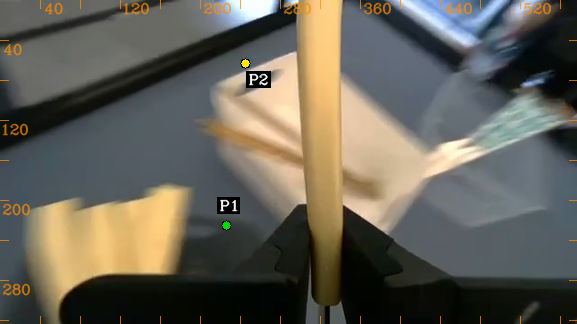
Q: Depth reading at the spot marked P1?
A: 28.1 cm
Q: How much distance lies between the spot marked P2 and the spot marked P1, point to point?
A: 24.3 cm
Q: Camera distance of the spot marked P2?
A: 41.5 cm
